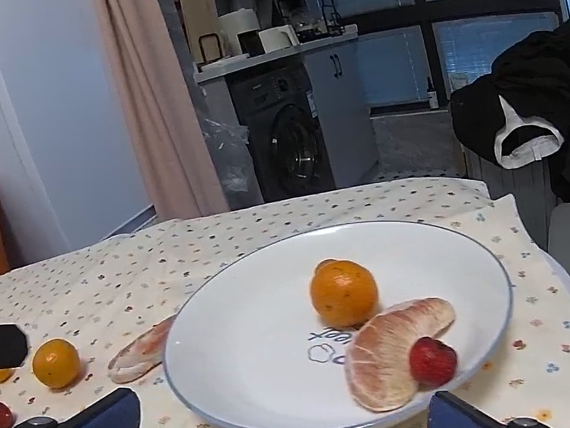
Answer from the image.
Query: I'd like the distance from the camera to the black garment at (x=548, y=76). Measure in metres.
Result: 0.878
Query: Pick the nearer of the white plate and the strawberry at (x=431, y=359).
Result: strawberry
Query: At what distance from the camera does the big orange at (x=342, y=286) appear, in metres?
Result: 0.282
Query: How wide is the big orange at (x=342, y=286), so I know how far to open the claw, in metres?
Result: 0.043
